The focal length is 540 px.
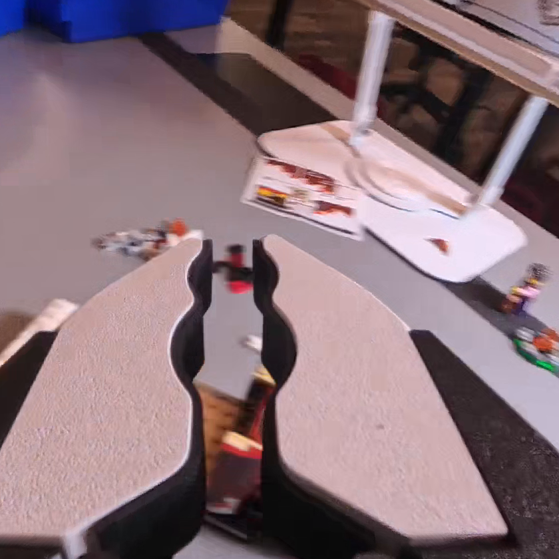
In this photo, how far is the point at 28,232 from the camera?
322 millimetres

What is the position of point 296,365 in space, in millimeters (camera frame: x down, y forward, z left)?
(14, 88, -2)

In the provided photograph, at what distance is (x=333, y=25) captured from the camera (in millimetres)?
3893

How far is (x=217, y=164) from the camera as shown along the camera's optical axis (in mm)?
457

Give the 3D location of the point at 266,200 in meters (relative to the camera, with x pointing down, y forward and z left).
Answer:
(-0.064, 0.435, 0.013)

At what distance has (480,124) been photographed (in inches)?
123.35

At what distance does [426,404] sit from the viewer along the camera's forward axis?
0.083m

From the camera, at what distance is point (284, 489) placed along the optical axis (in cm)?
7.1

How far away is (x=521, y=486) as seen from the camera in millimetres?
72

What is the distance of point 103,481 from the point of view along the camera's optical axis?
0.068 meters

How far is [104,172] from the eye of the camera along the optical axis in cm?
39.6
